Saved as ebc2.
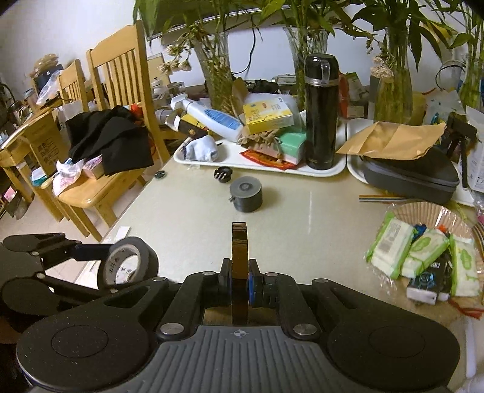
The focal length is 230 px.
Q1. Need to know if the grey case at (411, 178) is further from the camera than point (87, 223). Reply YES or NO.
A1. NO

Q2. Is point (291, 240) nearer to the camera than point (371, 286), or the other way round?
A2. point (371, 286)

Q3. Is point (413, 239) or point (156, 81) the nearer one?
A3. point (413, 239)

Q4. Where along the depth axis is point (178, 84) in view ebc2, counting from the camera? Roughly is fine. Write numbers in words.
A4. one thousand ten millimetres

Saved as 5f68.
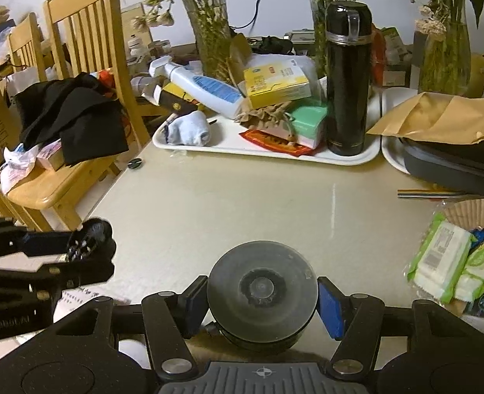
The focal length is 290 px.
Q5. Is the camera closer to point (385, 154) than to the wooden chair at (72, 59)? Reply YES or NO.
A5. YES

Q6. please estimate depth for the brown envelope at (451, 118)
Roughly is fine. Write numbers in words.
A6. two hundred ninety-one millimetres

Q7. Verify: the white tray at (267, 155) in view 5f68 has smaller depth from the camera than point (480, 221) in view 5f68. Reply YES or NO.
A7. NO

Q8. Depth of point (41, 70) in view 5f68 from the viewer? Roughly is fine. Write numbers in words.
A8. eight hundred eighty-eight millimetres

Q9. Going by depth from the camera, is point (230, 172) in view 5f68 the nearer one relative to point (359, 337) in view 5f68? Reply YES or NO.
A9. NO

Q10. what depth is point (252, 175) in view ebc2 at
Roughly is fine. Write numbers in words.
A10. four hundred ninety-one millimetres

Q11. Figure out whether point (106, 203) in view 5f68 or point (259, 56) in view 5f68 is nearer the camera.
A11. point (106, 203) in view 5f68

